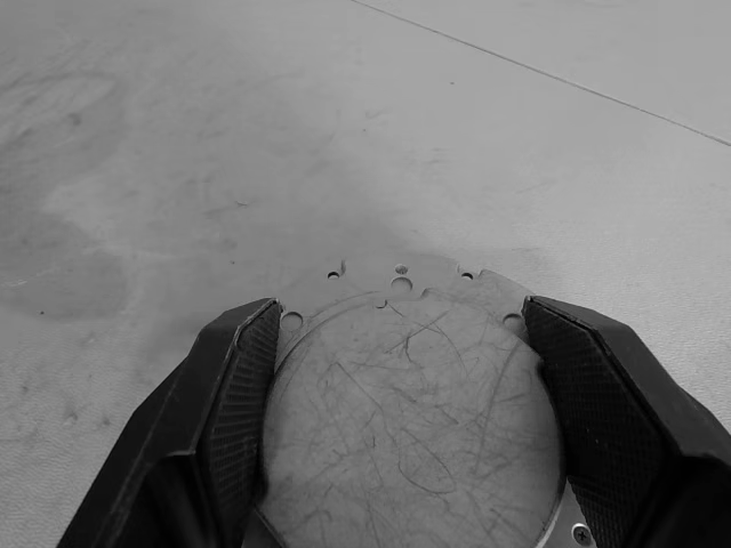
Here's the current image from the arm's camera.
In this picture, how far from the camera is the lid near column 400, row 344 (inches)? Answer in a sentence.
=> From the viewpoint of this photo, the lid near column 400, row 344 is 3 inches away.
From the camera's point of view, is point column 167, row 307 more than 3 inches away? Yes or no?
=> Yes.
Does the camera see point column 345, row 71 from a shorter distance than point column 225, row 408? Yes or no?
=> No.
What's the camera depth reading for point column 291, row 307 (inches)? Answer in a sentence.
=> Measured from the camera, point column 291, row 307 is 4 inches away.
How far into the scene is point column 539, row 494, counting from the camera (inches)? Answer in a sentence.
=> The camera sees point column 539, row 494 at a depth of 3 inches.
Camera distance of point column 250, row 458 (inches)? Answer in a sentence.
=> The distance from the camera to point column 250, row 458 is 3 inches.
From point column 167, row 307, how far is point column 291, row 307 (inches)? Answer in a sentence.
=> distance from point column 167, row 307 to point column 291, row 307 is roughly 2 inches
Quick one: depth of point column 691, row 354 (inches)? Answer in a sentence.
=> The camera is separated from point column 691, row 354 by 5 inches.
